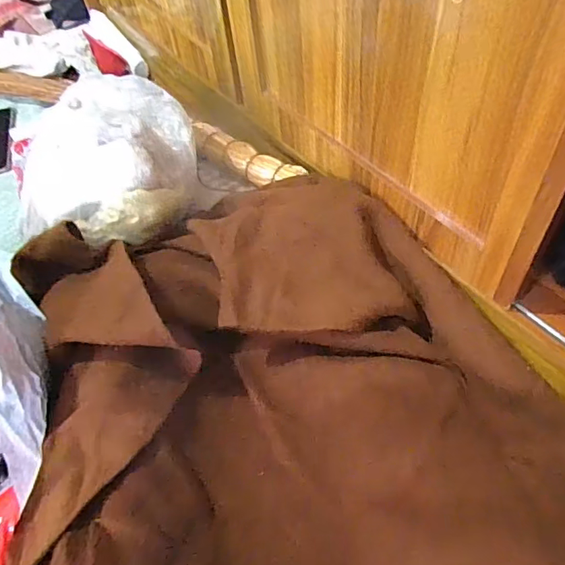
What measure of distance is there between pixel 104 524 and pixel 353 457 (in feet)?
0.839

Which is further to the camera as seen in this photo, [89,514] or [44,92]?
[44,92]

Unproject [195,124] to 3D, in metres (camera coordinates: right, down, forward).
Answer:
(-0.140, -0.260, 0.865)

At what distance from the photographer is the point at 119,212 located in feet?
2.156

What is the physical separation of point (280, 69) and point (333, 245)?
11.38 inches

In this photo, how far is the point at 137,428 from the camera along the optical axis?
542mm

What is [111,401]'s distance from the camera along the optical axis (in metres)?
0.547

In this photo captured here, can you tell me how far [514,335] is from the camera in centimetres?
59.4

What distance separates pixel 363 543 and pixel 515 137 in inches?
16.32

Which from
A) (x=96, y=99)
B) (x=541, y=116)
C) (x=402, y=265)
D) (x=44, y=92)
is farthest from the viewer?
(x=44, y=92)

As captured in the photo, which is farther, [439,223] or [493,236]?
[439,223]

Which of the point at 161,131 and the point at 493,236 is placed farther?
the point at 161,131

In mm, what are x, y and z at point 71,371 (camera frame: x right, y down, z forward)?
(-236, 102, 584)

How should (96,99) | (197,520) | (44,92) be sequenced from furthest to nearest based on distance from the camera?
(44,92), (96,99), (197,520)

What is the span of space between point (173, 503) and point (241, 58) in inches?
25.18

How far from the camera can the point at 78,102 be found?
2.293 ft

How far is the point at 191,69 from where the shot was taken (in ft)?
3.222

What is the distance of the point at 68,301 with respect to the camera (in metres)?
0.581

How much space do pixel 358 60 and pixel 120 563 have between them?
0.584m

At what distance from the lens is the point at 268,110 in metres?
0.820

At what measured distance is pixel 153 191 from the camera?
0.669 m

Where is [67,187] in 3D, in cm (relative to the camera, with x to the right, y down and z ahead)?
(-26.1, -11.5, 64.9)

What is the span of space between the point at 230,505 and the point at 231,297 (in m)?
0.229
